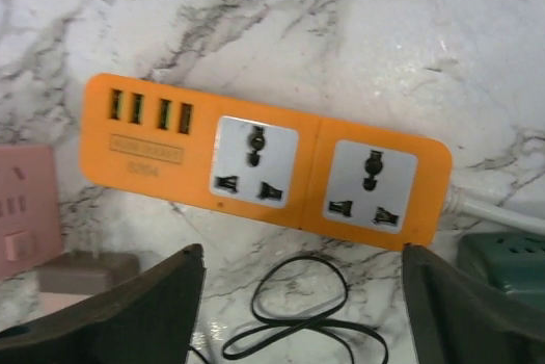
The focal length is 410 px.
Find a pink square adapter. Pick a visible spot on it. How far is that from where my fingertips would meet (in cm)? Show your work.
Where the fingertips would meet: pixel (305, 257), depth ~ 14.9 cm
Pink square adapter: pixel (24, 239), depth ~ 19.1 cm
Ahead = object depth - fingertip depth = 19.1 - 14.9 = 4.2 cm
Right of the fingertips ~ -13.5 cm
Down from the fingertips ~ -0.2 cm
Distance = sqrt(ahead**2 + right**2 + down**2) = sqrt(4.2**2 + (-13.5)**2 + (-0.2)**2) = 14.1 cm
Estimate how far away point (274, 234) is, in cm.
20.8
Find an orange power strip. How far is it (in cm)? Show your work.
Pixel: (335, 179)
Opposite edges: (81, 125), (442, 200)
Apparent size = sqrt((442 - 81)**2 + (200 - 125)**2) = 369 px
Real size ~ 15.8 cm
Depth = focal length * real size / apparent size = 410 * 15.8 / 369 = 17.6 cm
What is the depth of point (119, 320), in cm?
8.5
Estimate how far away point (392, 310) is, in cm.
20.9
